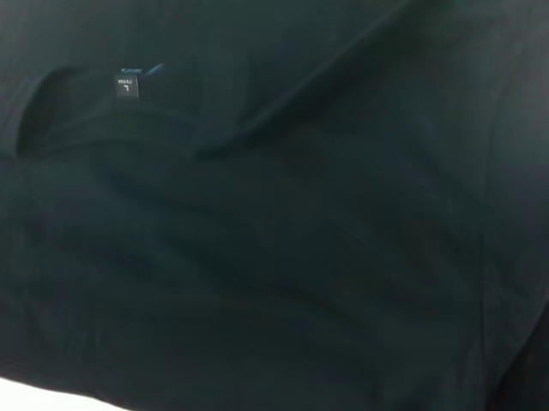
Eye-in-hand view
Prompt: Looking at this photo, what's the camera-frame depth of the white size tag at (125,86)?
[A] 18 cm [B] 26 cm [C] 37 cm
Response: C

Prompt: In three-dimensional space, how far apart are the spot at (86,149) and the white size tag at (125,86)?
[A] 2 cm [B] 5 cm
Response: B

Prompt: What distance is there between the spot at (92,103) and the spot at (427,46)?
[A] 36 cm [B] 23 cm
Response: B

